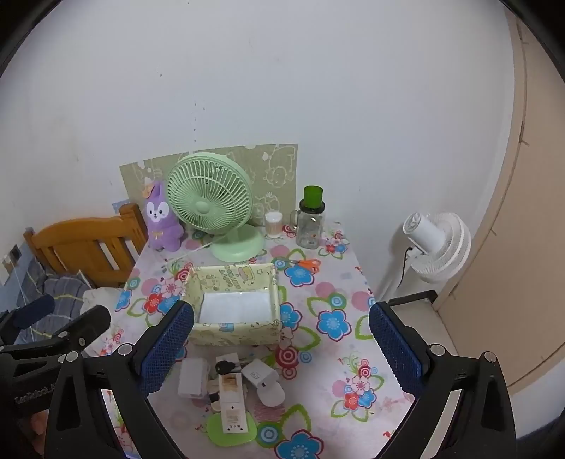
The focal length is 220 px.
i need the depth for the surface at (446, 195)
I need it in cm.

Roughly 75.0 centimeters from the viewpoint.

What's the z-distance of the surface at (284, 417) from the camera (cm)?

It's roughly 30.4 centimeters from the lens.

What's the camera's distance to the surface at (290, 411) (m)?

Around 0.314 meters.

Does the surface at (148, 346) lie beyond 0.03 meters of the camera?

yes

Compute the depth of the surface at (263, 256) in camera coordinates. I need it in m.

Roughly 0.641 meters from the viewpoint.

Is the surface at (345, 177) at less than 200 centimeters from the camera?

yes

